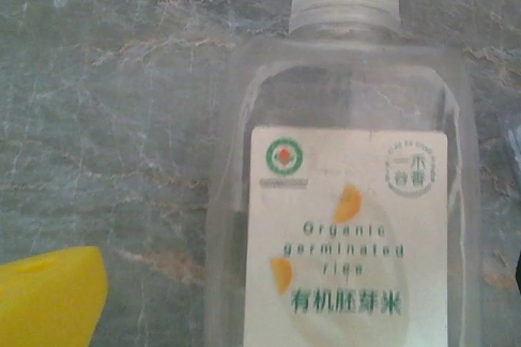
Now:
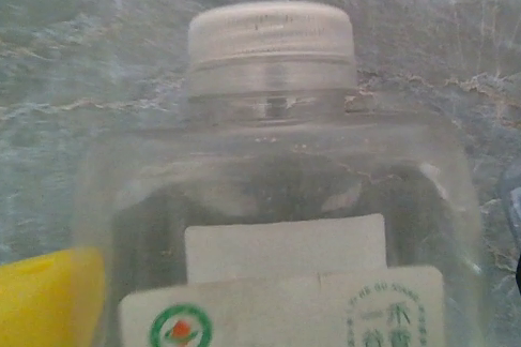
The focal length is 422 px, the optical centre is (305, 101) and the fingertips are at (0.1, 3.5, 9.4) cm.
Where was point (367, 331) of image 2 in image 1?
[398, 171]
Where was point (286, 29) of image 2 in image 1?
out of view
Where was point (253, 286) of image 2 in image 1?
[330, 133]
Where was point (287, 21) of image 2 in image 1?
out of view
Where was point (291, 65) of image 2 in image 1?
[361, 8]
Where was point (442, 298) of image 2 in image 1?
[446, 154]
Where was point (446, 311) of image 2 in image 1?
[449, 162]
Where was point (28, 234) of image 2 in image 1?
[160, 127]
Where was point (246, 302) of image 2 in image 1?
[325, 142]
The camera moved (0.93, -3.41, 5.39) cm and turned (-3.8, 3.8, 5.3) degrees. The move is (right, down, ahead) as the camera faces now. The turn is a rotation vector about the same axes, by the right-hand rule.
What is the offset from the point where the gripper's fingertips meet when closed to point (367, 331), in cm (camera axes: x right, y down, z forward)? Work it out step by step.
In image 1: (398, 171)
Lens distortion: small
Without the rotation = (398, 171) rotated by (3.8, -3.8, -5.3) degrees = (373, 134)
Disparity in y = 134 − 331 = -197 px
Pixels from centre = 134 − 101 = 33 px
Depth = (focal length × move down − pixels from centre × move ahead) ÷ disparity = (422 × (-3.41) − 33 × 5.39) ÷ (-197) = (-1439.02 − 177.87) ÷ (-197) = -1616.89 ÷ (-197) = 8.2 cm
Right of the camera = (x − centre x) × depth ÷ focal length = (367 − 305) × 8.2 ÷ 422 = 1.2 cm
Down from the camera = (y − centre y) × depth ÷ focal length = (331 − 101) × 8.2 ÷ 422 = 4.5 cm
From the fingertips = (right, down, depth) − fingertips = (1.2, 4.5, 8.2) − (0.1, 3.5, 9.4) = (1.1, 1.0, -1.2) cm
If I closed now, would that point be between the fingertips? yes
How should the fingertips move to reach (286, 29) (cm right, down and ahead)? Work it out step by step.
In image 1: out of view, so can't triangulate
Depth ≈ 8.8 cm
Right of the camera = (x − centre x) × depth ÷ focal length = (286 − 305) × 8.8 ÷ 422 = -0.4 cm
Down from the camera = (y − centre y) × depth ÷ focal length = (29 − 101) × 8.8 ÷ 422 = -1.5 cm
From the fingertips = (right, down, depth) − fingertips = (-0.4, -1.5, 8.8) − (0.1, 3.5, 9.4) = (-0.5, -5.0, -0.6) cm
If I closed now, would that point be between the fingertips? no
